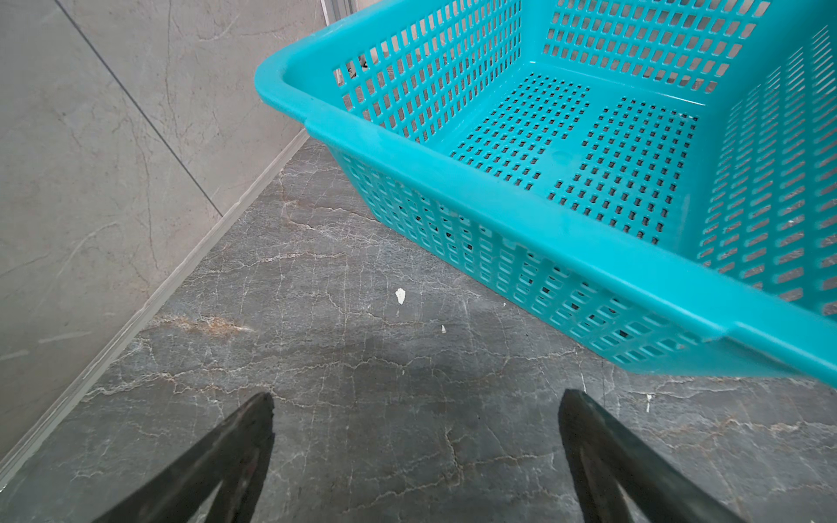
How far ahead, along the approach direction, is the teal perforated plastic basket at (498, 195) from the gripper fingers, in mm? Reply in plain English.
Projected onto the approach axis, the distance from the fingertips to the teal perforated plastic basket at (498, 195) comes to 21 mm.
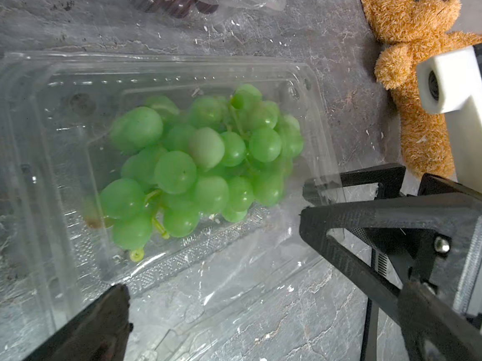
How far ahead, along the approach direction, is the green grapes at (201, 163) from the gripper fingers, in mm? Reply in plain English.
Projected onto the approach axis, the distance from the fingertips to the green grapes at (201, 163) comes to 49 mm.
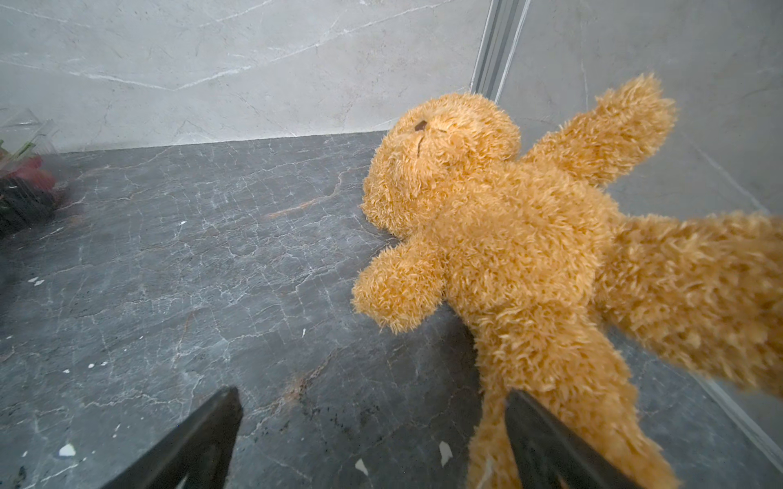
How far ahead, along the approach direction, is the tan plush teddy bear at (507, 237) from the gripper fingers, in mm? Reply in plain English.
Projected onto the approach axis, the distance from the fingertips to the tan plush teddy bear at (507, 237) comes to 83 mm.
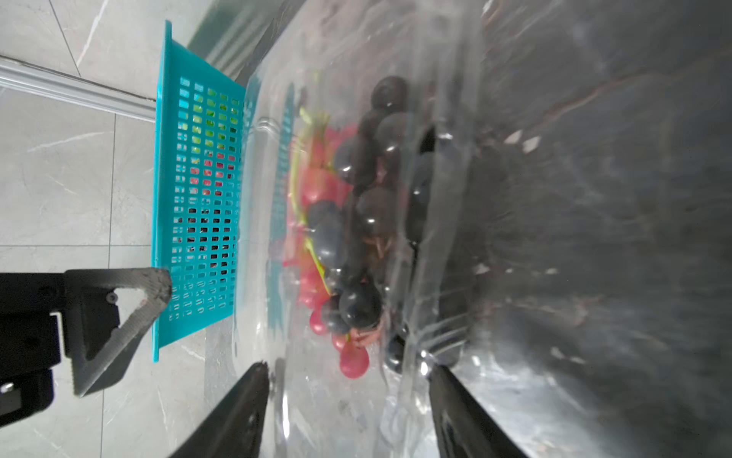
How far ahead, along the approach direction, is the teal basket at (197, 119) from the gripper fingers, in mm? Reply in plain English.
Projected onto the approach axis, the distance from the fingertips to the teal basket at (197, 119) comes to 243 mm.
